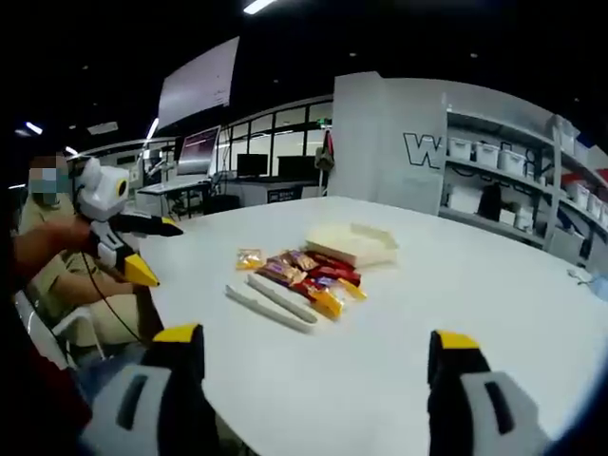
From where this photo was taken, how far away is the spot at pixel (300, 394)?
135 mm

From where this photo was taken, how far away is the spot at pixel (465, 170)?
1895 mm

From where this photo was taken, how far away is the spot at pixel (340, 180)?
2807 mm

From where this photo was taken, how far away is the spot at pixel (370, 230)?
509 mm

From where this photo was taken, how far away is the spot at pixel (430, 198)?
1022 mm

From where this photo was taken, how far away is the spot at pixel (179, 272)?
301 mm

